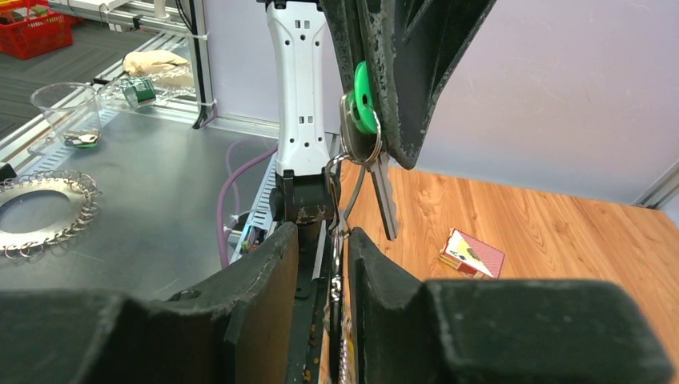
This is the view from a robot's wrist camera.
What lateral correction lines the TCP up with the green key tag at pixel (366, 126)?
-> 1.5 centimeters right
camera to the green key tag at pixel (366, 126) distance pls
1. 5.2 centimeters
2. 1.3 centimeters
3. 10.3 centimeters
4. 2.6 centimeters
-> 3.
